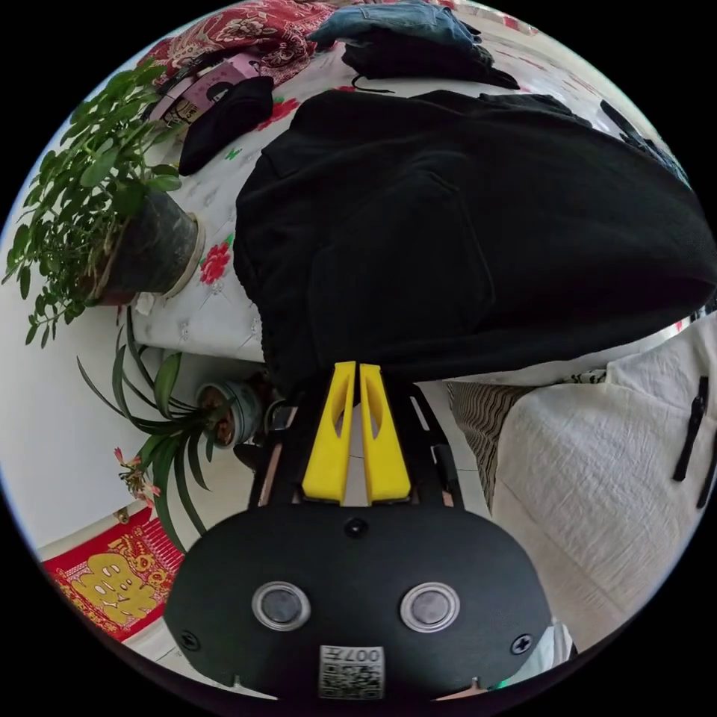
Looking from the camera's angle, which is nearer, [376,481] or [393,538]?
[393,538]

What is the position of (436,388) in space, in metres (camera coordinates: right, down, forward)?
(0.367, 0.110, 0.996)

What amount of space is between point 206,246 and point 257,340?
0.815 feet

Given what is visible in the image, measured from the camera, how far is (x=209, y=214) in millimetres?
298

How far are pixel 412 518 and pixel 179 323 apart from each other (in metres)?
0.483

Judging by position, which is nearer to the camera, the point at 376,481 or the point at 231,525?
the point at 231,525

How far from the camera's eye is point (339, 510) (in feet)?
0.164

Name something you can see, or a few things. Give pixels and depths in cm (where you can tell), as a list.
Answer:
- smaller long-leaved plant (194, 418): 61.3 cm
- white blanket (597, 478)
- potted plant (112, 216)
- small dark garment (224, 123)
- flowered bed (202, 299): 29.9 cm
- red pillow (254, 22)

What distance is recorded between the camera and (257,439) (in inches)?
34.80

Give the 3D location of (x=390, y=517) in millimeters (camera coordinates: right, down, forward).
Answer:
(8, 41, 48)

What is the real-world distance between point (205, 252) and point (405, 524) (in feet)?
1.572

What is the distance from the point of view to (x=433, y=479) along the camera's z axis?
0.064 metres

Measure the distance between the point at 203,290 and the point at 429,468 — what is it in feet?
1.378

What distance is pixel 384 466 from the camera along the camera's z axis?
0.069m

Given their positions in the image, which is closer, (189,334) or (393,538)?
(393,538)

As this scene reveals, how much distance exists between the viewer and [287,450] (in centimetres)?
7.1

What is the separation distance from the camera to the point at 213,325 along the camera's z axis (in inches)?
11.66

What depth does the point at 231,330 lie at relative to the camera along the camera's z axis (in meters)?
0.288
